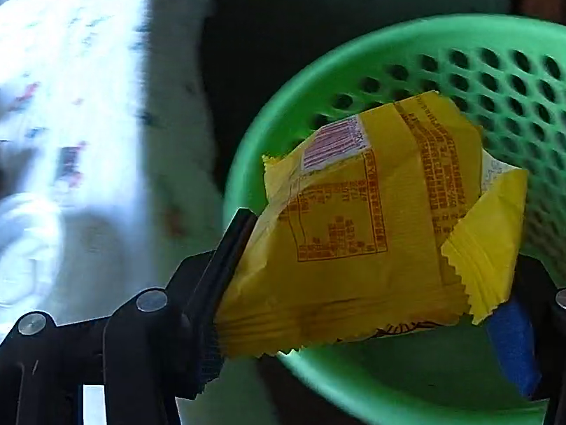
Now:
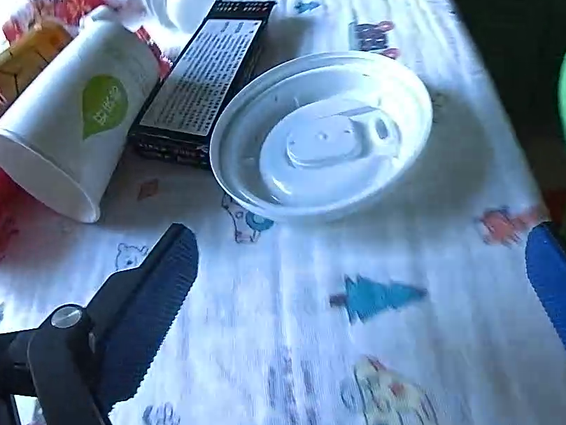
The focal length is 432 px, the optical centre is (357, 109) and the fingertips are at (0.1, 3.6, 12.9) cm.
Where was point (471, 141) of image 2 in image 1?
[116, 268]
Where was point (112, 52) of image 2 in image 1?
out of view
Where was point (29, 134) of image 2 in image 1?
out of view
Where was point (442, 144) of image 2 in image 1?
[91, 276]
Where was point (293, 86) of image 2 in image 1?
out of view
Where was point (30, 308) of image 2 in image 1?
out of view
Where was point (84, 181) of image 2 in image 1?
out of view
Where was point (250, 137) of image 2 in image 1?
out of view
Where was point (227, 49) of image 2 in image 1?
out of view
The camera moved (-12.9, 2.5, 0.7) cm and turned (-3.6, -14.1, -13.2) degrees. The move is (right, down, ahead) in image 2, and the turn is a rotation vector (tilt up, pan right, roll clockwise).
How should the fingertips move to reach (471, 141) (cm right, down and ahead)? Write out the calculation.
In image 1: (116, 268)
Lens distortion: too large to triangulate
Estimated depth ≈ 18.4 cm
Right of the camera = (x - centre x) · depth / focal length = (471 - 357) · 18.4 / 432 = 4.9 cm
Down from the camera = (y - centre y) · depth / focal length = (141 - 109) · 18.4 / 432 = 1.4 cm
From the fingertips = (right, down, depth) - fingertips = (4.9, 1.4, 18.4) - (0.1, 3.6, 12.9) = (4.8, -2.2, 5.5) cm
If I closed now, would that point be between the fingertips? no
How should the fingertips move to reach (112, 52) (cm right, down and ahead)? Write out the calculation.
In image 1: out of view, so can't triangulate
Estimated depth ≈ 17.7 cm
Right of the camera ≈ -11.4 cm
Down from the camera ≈ -2.6 cm
From the fingertips = (right, down, depth) - fingertips = (-11.4, -2.6, 17.7) - (0.1, 3.6, 12.9) = (-11.5, -6.2, 4.8) cm
If I closed now, would that point be between the fingertips? no
